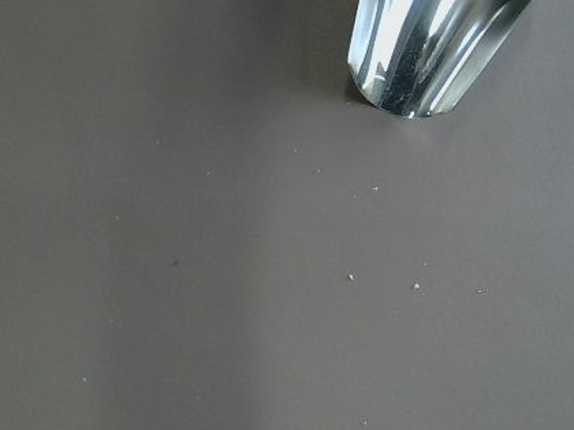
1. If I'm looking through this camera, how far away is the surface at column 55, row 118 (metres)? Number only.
0.390
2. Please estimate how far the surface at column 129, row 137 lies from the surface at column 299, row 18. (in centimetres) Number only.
12.7
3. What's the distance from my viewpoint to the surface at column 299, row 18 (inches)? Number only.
15.1
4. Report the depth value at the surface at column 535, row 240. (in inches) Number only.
14.8
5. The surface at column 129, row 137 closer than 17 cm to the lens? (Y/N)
N.
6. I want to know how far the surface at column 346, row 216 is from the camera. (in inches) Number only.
15.0
